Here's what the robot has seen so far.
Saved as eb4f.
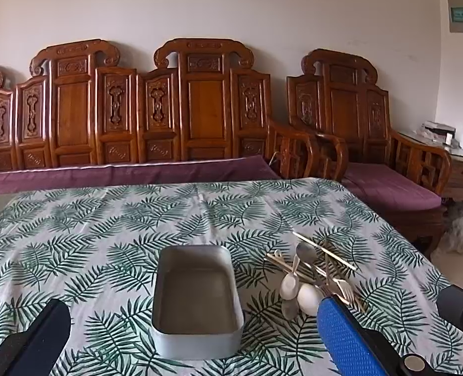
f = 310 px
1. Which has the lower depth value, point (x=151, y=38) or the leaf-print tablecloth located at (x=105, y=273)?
leaf-print tablecloth located at (x=105, y=273)
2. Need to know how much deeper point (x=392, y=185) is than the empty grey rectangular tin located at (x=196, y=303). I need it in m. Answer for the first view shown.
0.87
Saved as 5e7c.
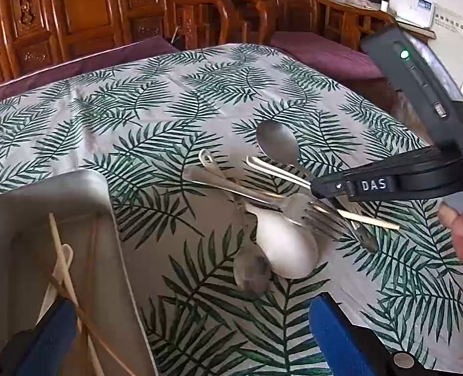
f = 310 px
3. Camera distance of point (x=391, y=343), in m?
0.20
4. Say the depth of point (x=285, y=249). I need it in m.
0.24
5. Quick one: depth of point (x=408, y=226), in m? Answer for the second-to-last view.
1.24
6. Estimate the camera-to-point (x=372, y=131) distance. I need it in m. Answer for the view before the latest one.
1.73
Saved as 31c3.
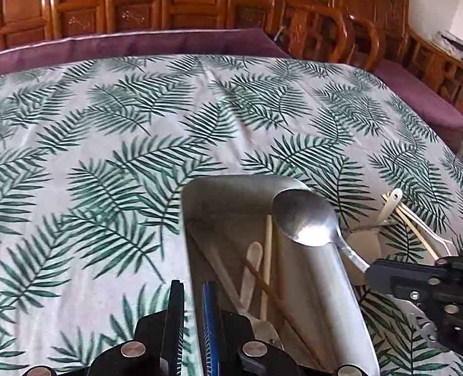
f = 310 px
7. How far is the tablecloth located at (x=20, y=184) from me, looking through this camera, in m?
0.29
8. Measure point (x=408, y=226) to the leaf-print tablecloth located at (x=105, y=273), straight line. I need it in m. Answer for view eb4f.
1.28
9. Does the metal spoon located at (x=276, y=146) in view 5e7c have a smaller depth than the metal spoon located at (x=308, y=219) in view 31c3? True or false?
false
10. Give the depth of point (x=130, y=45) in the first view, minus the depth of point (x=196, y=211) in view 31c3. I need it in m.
1.17
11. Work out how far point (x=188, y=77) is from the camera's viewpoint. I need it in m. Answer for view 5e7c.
0.56
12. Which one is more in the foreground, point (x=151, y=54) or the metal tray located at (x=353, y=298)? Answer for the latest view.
metal tray located at (x=353, y=298)
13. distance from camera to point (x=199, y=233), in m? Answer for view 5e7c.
0.27
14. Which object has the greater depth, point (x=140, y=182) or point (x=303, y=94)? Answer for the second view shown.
point (x=303, y=94)
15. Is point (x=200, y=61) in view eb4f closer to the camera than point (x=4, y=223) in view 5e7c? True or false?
false
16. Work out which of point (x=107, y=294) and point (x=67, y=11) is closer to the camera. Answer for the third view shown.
point (x=107, y=294)
